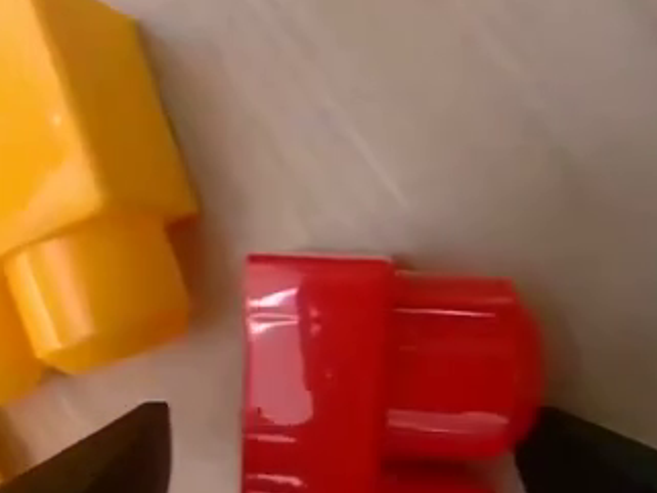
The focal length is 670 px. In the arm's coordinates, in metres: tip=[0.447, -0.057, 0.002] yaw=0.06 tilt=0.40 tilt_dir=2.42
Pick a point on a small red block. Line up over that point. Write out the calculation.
Small red block: at (373, 469)
Where the gripper would land: (357, 438)
Error right in the image ≈ 0.006 m
Error up in the image ≈ 0.002 m
Image right, in the arm's axes = (cos(yaw), sin(yaw)) = (cos(0.06), sin(0.06)) = (0.998, 0.060)
Image up, in the arm's axes = (-sin(yaw), cos(yaw)) = (-0.060, 0.998)
Move = error right · image right + error up · image up = 0.006 · (0.998, 0.060) + 0.002 · (-0.060, 0.998) = (0.006, 0.002) m
Target = tip + move = (0.447, -0.057) + (0.006, 0.002) = (0.453, -0.055) m
Distance to move = √(0.006² + 0.002²) = 0.006 m
Already lined up (within 0.02 m)? 0.006 < 0.02, so yes
